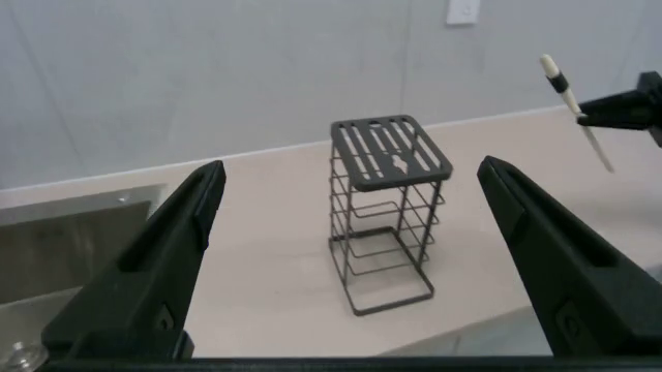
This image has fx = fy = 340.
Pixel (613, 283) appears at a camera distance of 75 mm.
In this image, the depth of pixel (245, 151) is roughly 800 mm.
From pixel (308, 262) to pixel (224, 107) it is 421 mm.
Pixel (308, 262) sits 493 mm from the camera.
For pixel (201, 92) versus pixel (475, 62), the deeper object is pixel (475, 62).
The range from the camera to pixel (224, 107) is 731 mm.
